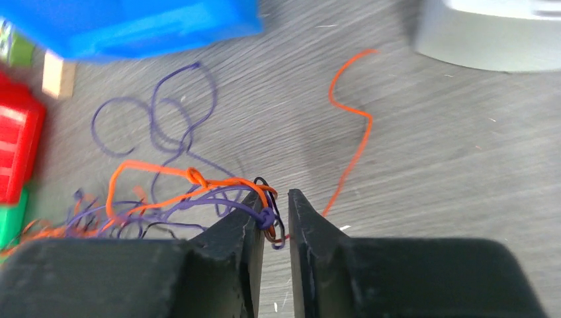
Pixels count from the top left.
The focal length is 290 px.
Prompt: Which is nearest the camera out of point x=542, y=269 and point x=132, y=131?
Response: Point x=542, y=269

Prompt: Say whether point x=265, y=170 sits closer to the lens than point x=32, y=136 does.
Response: Yes

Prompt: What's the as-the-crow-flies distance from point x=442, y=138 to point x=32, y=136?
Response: 14.7 inches

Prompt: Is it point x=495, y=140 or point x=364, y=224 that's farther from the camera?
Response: Point x=364, y=224

